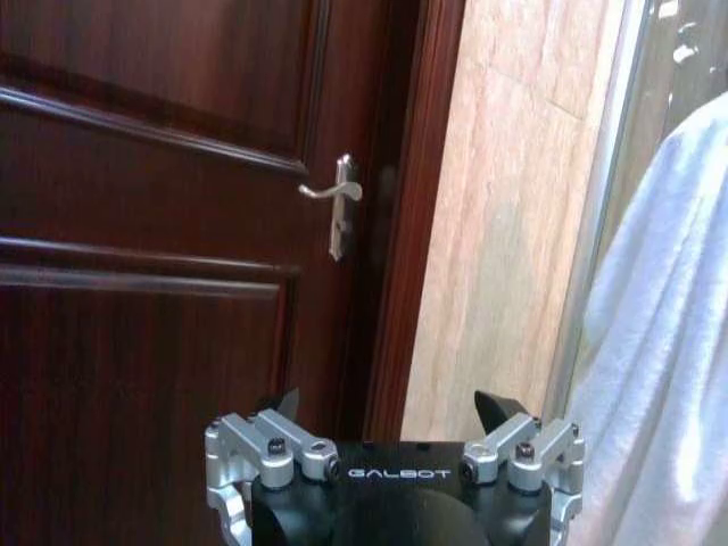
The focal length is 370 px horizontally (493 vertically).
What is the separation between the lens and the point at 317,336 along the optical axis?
0.723 m

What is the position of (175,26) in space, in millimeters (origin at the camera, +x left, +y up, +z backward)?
(271, 264, -519)

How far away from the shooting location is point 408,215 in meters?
0.640

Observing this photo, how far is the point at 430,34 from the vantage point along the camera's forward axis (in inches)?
24.00

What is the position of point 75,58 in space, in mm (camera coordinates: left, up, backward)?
(375, 210, -474)

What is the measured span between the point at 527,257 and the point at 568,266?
0.553 ft

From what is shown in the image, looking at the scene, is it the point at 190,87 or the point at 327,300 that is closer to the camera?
the point at 190,87

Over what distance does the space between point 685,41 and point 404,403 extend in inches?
32.90

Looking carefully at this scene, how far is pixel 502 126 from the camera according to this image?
0.736 metres

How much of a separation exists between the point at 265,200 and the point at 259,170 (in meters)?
0.039

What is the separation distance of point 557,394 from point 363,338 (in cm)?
57.5

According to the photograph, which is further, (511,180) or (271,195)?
(511,180)

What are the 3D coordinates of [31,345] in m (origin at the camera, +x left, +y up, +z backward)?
(0.461, -0.070, -0.505)

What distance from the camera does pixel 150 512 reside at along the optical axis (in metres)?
0.628

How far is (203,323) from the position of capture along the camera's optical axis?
0.613 meters

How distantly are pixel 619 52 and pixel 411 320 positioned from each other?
28.31 inches

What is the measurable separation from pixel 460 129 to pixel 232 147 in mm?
400

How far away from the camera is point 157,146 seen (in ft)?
1.755

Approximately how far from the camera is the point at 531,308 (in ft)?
2.883

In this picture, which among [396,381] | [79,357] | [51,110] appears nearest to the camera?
[51,110]

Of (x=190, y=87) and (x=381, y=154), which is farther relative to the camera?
(x=381, y=154)

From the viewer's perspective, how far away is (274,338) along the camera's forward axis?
68.0 cm

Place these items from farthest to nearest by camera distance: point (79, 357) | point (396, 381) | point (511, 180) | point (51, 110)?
point (511, 180) > point (396, 381) > point (79, 357) > point (51, 110)
